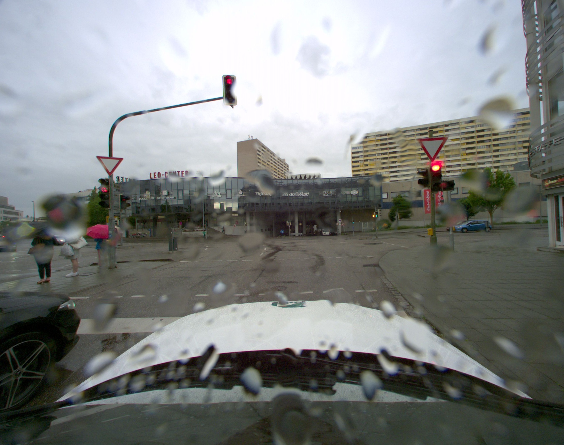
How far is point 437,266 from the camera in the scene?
22.1 ft

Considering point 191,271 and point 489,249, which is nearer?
point 191,271

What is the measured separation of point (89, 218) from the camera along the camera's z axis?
2049 inches

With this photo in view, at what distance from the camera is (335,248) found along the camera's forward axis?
1346 cm

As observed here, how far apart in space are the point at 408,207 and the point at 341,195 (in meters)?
17.2

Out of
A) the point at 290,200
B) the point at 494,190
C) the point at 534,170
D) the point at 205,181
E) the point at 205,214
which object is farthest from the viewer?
the point at 205,214

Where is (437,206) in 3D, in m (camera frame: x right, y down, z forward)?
(30.80, -3.02, 43.00)

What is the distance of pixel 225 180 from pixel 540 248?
42.5 m

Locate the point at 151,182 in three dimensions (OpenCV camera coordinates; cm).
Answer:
(-558, -158, 874)

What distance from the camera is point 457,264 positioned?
685cm

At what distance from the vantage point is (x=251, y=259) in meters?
9.51

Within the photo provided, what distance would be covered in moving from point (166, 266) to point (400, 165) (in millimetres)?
9044

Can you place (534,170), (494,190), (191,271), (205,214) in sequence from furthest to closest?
(205,214), (494,190), (534,170), (191,271)

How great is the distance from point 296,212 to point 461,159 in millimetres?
44284

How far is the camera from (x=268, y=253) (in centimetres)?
1157

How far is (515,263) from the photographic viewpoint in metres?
6.56

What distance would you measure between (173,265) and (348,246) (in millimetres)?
10610

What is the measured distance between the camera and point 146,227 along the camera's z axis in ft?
155

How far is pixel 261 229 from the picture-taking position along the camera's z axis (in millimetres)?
53736

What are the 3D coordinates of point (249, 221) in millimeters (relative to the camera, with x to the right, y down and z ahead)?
(-8205, 109, 47536)

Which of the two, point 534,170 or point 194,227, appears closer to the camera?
point 534,170

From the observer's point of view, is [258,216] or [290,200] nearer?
[290,200]

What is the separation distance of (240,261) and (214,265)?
1.20 m
